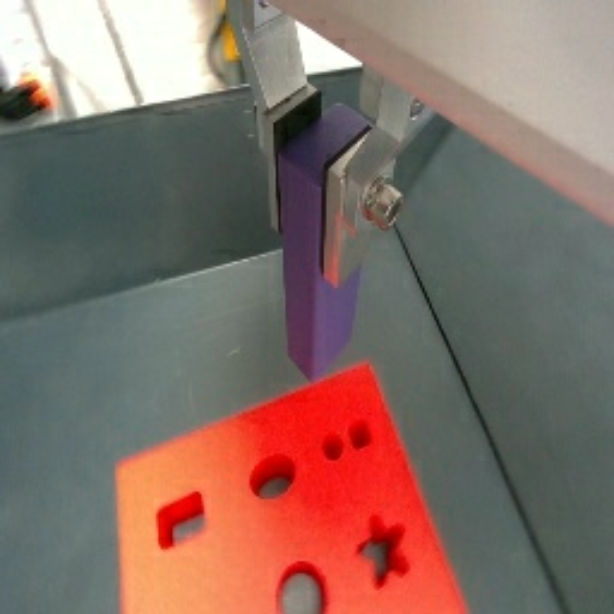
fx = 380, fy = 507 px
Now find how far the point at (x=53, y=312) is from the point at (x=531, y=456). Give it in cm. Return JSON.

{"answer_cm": 50.9}

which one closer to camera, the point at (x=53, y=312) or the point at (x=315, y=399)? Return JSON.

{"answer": "point at (x=315, y=399)"}

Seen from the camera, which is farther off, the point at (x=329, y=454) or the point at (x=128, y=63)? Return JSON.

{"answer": "point at (x=128, y=63)"}

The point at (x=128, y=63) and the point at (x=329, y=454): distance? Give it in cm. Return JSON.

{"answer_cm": 36.6}

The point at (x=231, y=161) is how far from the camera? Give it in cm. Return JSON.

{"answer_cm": 40.4}

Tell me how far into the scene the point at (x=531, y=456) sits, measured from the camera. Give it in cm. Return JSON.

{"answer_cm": 33.7}

